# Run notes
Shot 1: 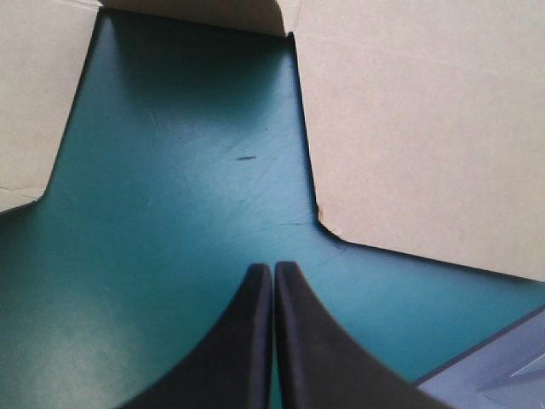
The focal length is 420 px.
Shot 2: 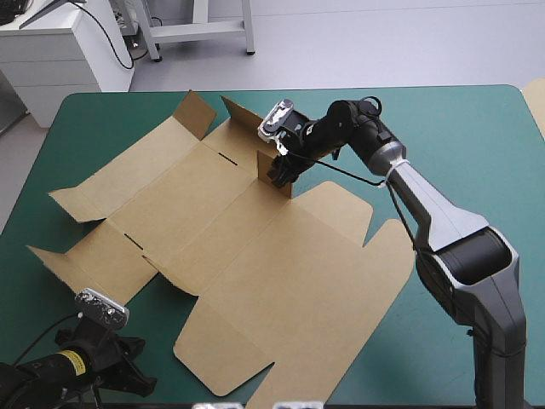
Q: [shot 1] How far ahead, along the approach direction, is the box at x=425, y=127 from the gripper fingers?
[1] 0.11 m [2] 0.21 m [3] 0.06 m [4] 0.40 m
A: 1
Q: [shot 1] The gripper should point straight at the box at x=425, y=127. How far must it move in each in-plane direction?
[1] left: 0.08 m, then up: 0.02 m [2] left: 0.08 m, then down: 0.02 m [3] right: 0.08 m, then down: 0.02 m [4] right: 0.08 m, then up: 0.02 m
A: 4
